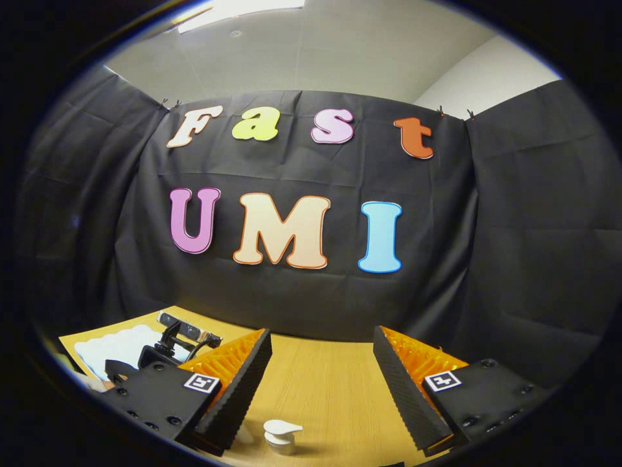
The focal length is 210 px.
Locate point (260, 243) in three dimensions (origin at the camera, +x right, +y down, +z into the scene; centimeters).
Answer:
(-20.2, 4.4, 80.3)

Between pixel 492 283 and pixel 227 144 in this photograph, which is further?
pixel 227 144

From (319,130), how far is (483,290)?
1.09 m

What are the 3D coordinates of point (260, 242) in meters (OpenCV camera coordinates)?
(-0.199, 0.039, 0.804)

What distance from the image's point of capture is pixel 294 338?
30.10 inches

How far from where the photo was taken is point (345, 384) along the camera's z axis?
18.29 inches

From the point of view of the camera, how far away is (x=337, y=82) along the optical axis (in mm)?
1804

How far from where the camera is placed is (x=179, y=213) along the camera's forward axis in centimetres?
82.2

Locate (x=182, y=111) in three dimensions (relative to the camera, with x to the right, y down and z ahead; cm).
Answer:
(-88.0, -92.7, 94.0)

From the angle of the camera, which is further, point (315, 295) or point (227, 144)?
point (227, 144)

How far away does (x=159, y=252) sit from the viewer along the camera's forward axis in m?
0.82

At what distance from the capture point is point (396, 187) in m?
0.81

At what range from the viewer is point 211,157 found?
0.86 m

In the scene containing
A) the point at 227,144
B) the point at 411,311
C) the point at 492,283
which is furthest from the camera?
the point at 227,144

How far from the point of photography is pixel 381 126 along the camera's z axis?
85.2cm

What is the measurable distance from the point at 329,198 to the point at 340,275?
351mm

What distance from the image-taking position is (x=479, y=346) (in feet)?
1.70

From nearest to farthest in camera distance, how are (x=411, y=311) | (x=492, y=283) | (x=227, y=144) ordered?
(x=492, y=283), (x=411, y=311), (x=227, y=144)

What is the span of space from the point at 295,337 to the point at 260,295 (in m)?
0.26

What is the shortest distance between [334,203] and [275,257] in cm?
33.3

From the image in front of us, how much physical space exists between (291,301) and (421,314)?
577 millimetres

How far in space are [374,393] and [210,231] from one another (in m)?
0.90
